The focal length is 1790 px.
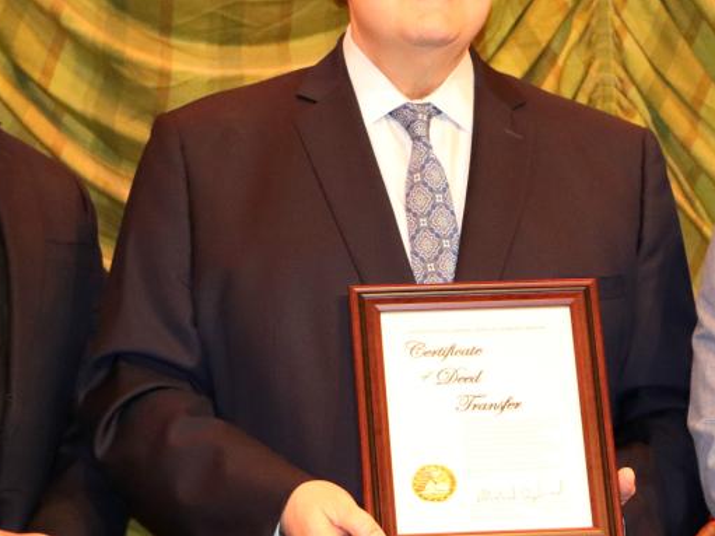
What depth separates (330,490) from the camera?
2.81 metres

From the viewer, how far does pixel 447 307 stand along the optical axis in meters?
2.87

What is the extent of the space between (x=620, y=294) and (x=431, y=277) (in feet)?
1.17

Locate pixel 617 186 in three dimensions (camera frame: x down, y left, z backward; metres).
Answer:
(-0.15, -0.48, -3.25)

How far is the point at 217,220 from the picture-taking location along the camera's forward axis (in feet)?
10.3

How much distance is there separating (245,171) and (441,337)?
0.54 meters

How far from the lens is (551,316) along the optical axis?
291 centimetres

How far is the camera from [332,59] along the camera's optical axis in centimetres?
333

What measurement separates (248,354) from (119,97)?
1410 mm

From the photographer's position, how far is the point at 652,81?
448 centimetres

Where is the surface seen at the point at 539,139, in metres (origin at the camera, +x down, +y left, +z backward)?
(-0.24, -0.33, -3.26)

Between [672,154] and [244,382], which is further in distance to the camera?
[672,154]

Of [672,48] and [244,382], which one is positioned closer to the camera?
[244,382]

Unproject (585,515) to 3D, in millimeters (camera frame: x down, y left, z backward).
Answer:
(384, -354, -2775)

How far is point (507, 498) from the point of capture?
2.77 metres

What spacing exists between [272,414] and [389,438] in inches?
12.4

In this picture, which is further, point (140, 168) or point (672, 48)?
point (672, 48)

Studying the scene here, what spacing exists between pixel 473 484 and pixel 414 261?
47 cm

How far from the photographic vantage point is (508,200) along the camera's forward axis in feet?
10.3

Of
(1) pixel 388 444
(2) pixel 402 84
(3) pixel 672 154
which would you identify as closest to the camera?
(1) pixel 388 444

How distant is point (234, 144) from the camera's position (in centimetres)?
321

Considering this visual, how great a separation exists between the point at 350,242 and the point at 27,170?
787mm

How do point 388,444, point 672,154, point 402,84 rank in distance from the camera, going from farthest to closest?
1. point 672,154
2. point 402,84
3. point 388,444
